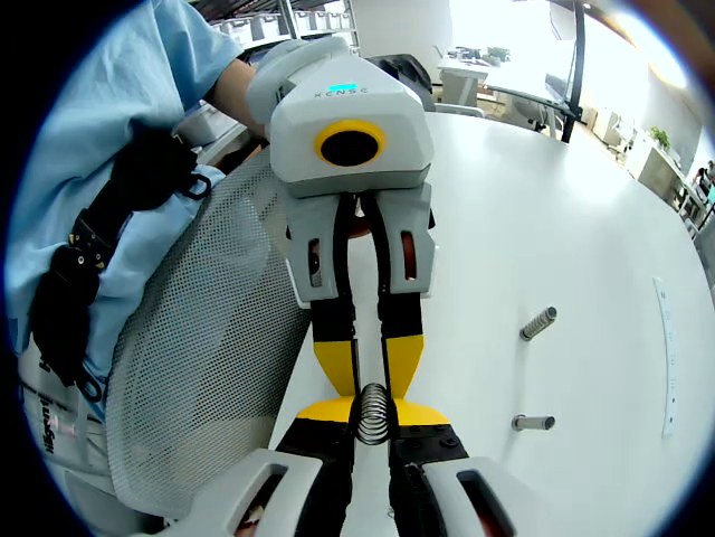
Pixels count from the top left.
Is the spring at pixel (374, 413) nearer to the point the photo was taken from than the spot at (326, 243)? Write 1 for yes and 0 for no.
1
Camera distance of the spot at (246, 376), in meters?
Roughly 0.226 meters.
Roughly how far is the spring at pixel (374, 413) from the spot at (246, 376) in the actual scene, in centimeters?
Close to 19.0 centimeters.
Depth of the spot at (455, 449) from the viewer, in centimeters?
I'd say 6.0 centimeters.
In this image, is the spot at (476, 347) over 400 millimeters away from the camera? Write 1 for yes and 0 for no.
0
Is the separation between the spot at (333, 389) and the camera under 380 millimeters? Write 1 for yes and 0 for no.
1
